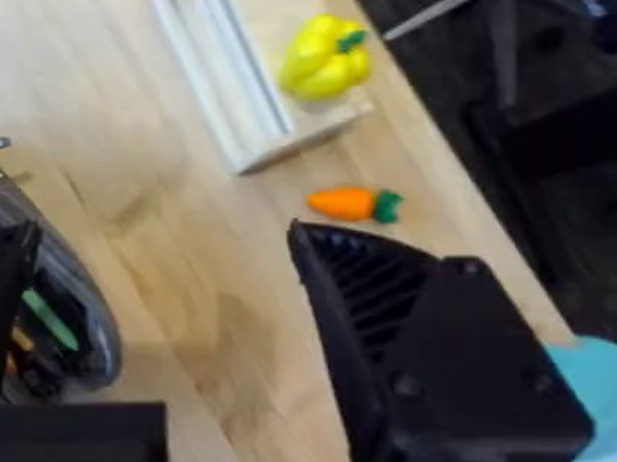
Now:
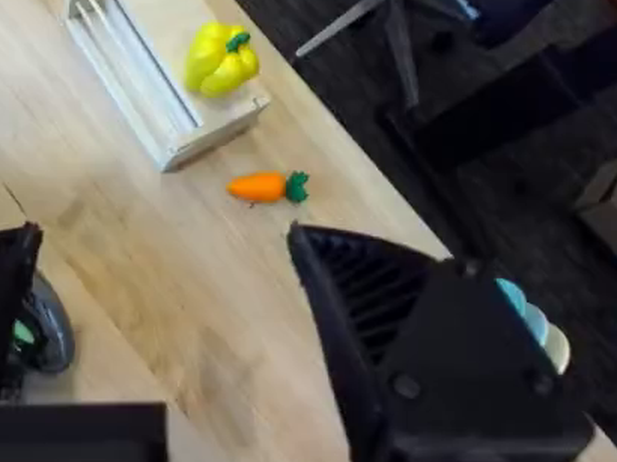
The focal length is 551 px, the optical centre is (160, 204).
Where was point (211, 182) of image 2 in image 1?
[289, 191]
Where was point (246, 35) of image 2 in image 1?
[360, 33]
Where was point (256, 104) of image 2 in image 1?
[356, 111]
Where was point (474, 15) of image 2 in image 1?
[599, 13]
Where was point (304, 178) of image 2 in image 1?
[397, 200]
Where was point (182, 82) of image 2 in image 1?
[276, 77]
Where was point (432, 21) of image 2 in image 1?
[542, 13]
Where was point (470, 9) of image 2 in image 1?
[594, 6]
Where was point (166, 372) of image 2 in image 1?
[214, 393]
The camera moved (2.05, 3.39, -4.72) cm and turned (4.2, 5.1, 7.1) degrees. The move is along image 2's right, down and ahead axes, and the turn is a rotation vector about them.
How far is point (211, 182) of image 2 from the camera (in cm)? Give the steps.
In image 1: (289, 191)
Lens distortion: small
With the camera's turn undone = (289, 191) rotated by (-4.2, -5.1, -7.1) degrees = (238, 219)
Shift in y = 219 − 182 = 37 px
Pixels from centre = 219 − 204 = 15 px
Depth = (focal length × move down − pixels from centre × move ahead) / shift = (551 × 3.39 − 15 × (-4.72)) / 37 = (1867.89 − (-70.8)) / 37 = 1938.69 / 37 = 52.4 cm
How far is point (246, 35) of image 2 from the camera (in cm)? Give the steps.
In image 1: (360, 33)
Lens distortion: small
With the camera's turn undone = (360, 33) rotated by (-4.2, -5.1, -7.1) degrees = (284, 61)
Shift in x = 284 − 246 = 38 px
Pixels from centre = 284 − 160 = 124 px
Depth = (focal length × move right − pixels from centre × move ahead) / shift = (551 × 2.05 − 124 × (-4.72)) / 38 = (1129.55 − (-585.28)) / 38 = 1714.83 / 38 = 45.1 cm
